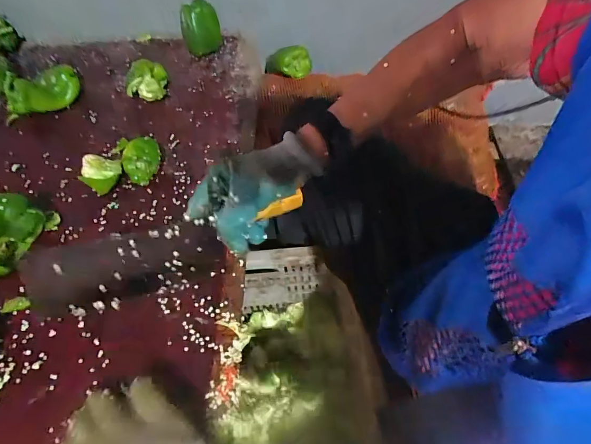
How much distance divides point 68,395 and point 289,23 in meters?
0.82

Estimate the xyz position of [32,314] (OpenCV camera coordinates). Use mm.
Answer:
(-333, 117, 448)

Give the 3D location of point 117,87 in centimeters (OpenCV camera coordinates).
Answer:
(-34.4, -25.9, 68.1)

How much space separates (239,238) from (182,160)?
0.880 ft

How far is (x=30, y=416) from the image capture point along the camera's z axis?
38.7 centimetres

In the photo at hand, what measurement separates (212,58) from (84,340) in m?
0.56

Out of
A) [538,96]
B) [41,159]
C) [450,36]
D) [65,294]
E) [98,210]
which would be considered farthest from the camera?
[41,159]

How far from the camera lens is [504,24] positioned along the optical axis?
311mm

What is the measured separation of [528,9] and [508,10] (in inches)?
0.62

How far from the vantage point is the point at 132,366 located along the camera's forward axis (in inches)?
16.31

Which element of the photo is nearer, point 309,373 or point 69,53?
point 309,373

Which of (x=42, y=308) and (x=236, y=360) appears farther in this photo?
(x=42, y=308)

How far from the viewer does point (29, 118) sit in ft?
2.13

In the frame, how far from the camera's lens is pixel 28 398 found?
397 millimetres

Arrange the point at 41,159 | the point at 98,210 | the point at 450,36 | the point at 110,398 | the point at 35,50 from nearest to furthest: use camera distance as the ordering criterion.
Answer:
the point at 450,36
the point at 110,398
the point at 98,210
the point at 41,159
the point at 35,50

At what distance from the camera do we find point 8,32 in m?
0.74

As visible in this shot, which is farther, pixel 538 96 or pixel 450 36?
pixel 538 96

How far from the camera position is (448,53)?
33.4 cm

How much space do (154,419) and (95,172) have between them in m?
0.36

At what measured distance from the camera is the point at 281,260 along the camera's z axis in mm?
588

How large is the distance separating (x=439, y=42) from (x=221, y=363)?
40.4 cm

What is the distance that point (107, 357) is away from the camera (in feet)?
1.37

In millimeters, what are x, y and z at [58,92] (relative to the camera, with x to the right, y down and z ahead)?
(-425, -231, 630)
